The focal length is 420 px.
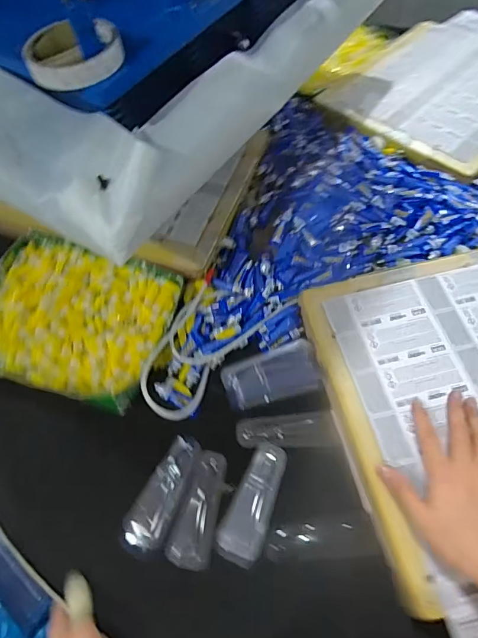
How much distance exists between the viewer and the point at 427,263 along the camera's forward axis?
0.529 meters

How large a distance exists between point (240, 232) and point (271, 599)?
44.3 centimetres

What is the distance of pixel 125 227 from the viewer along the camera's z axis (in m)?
0.399

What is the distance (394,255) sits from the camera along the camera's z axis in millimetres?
570

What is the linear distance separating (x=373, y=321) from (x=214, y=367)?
0.197 m

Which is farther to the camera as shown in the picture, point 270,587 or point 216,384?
point 216,384

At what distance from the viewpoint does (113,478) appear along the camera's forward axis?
45.4 centimetres

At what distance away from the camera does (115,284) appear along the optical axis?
0.569 m

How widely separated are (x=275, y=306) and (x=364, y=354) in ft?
0.415

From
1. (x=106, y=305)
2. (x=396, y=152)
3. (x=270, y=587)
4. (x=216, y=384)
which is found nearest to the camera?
(x=270, y=587)

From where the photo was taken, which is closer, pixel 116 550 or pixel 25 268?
pixel 116 550

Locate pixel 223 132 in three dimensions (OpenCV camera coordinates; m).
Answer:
(-0.018, -0.217, 0.489)

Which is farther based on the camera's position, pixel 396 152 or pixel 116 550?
pixel 396 152

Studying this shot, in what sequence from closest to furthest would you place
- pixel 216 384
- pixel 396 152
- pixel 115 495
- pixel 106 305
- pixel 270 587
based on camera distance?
pixel 270 587 → pixel 115 495 → pixel 216 384 → pixel 106 305 → pixel 396 152

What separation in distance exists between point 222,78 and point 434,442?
0.447 m

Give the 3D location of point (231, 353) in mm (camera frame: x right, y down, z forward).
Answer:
(-9, 42, 516)

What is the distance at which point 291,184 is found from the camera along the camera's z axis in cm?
62.2

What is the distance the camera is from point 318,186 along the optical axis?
1.995 ft

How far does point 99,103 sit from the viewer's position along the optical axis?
0.409m

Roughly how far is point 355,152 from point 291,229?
0.649ft

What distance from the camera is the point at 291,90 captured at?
536 millimetres

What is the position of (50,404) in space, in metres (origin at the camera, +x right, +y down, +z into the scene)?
(-0.218, 0.099, 0.486)

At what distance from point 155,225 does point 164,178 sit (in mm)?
48
